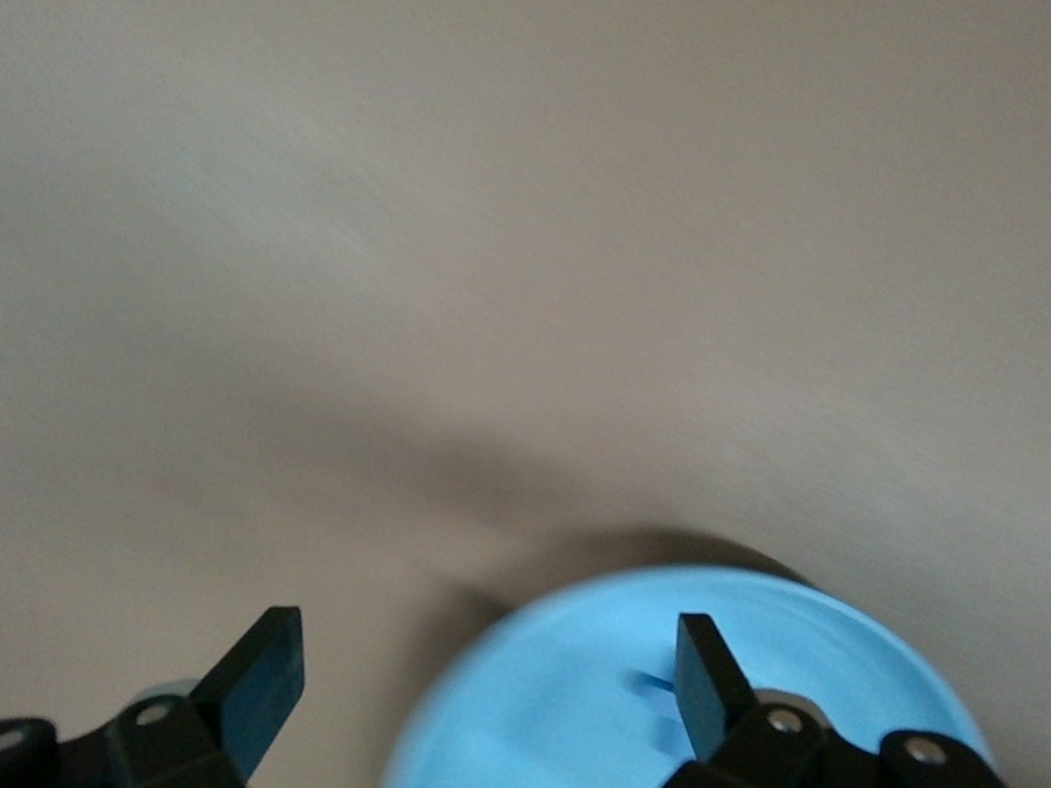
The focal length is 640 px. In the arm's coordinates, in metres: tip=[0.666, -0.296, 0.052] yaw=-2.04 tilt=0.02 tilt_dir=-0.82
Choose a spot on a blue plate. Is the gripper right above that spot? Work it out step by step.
Blue plate: pixel (560, 701)
Going straight down, the gripper lands at: (499, 570)
Gap right in the picture: about 0.019 m
Gap up in the picture: about -0.043 m
Picture right, in the arm's axes = (cos(yaw), sin(yaw)) = (cos(-2.04), sin(-2.04)) = (-0.452, -0.892)
Picture up, in the arm's axes = (-sin(yaw), cos(yaw)) = (0.892, -0.452)
Move = gap right * picture right + gap up * picture up = 0.019 * (-0.452, -0.892) + (-0.043) * (0.892, -0.452) = (-0.047, 0.002) m
New position = tip + move = (0.666, -0.296) + (-0.047, 0.002) = (0.619, -0.294) m
Length of the move = sqrt((-0.047)^2 + 0.002^2) = 0.047 m
Lined up (within 0.02 m)? 0.047 >= 0.02, so no
